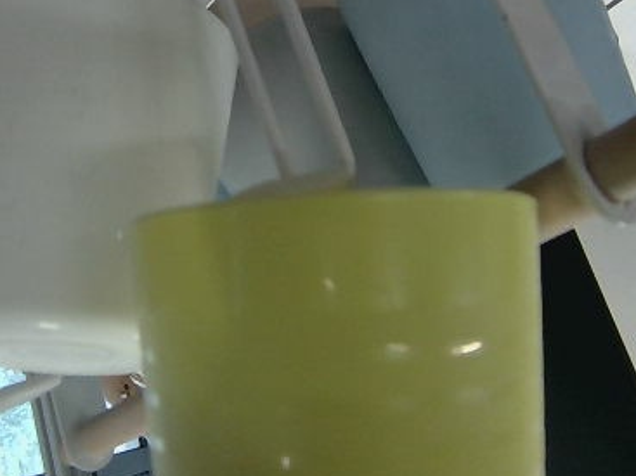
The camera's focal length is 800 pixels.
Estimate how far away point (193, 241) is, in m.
0.095
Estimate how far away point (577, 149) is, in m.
0.152
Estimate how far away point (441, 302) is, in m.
0.089
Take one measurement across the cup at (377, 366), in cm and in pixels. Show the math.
True span ≈ 5.0 cm
Edge pixels: (146, 373), (539, 362)
Apparent span = √((539 - 146)² + (373 - 362)²) = 393 px
